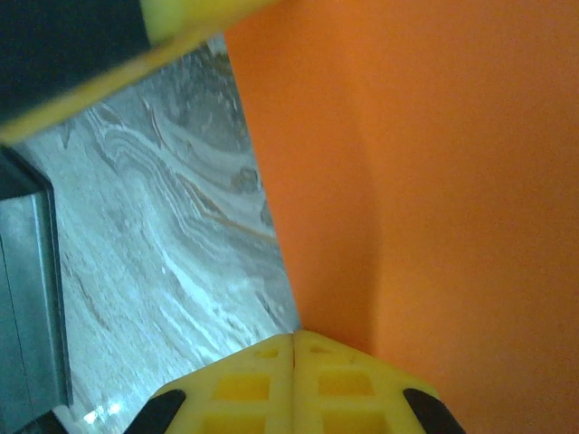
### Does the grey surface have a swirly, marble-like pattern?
Yes, it does.

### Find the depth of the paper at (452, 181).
61 millimetres

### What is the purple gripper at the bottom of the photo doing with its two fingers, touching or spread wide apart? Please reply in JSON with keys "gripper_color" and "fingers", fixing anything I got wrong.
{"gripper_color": "yellow, not purple", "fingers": "touching"}

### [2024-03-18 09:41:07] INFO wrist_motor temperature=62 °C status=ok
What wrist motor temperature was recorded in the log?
The log recorded a wrist motor temperature of 62 °C.

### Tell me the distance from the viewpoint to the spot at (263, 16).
74 millimetres

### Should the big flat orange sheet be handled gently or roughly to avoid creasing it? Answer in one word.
Gently

